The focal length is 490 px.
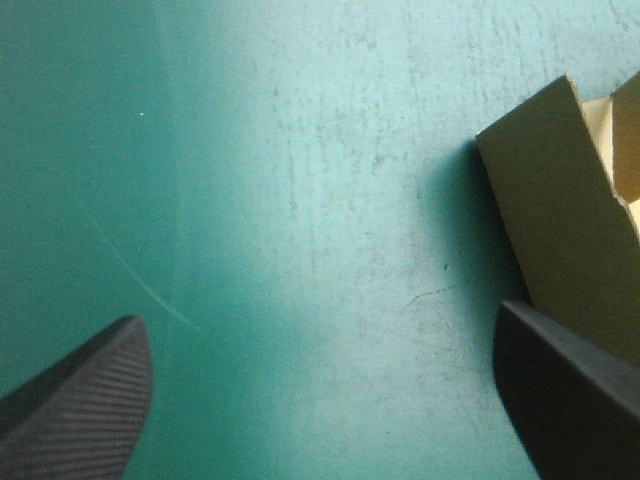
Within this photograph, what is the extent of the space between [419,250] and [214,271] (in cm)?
12.1

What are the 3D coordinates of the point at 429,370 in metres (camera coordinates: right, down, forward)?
(0.066, 0.090, 0.288)

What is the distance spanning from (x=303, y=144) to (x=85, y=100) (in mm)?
126

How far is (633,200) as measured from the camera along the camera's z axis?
314 millimetres

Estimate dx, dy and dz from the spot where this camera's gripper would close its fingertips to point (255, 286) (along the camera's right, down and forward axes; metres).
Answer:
(-0.036, 0.009, 0.162)

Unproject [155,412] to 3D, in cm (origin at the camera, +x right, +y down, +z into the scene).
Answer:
(-8.6, 10.5, 26.6)

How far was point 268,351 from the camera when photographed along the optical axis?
0.278 m

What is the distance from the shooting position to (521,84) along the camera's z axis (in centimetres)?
32.2

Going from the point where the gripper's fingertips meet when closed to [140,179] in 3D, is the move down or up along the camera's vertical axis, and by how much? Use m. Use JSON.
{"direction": "up", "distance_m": 0.052}

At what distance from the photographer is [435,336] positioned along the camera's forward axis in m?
0.292

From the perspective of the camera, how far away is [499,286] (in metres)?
0.301

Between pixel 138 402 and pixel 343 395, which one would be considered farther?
pixel 343 395

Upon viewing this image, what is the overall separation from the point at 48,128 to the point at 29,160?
0.067ft

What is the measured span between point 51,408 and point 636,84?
349 millimetres

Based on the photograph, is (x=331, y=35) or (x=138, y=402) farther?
(x=331, y=35)

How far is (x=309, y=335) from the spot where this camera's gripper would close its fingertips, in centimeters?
16.6

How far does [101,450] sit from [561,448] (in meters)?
0.086

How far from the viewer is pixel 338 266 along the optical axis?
0.290 meters

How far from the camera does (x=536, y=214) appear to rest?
0.896 ft

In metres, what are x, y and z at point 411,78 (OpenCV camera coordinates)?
(0.060, -0.087, 0.313)

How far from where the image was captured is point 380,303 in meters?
0.290

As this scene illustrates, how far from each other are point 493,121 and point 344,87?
98mm

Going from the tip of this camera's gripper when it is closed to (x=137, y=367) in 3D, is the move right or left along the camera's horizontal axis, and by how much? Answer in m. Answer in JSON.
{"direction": "left", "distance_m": 0.041}

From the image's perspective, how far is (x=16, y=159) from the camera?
274 mm

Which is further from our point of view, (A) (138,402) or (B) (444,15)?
(B) (444,15)
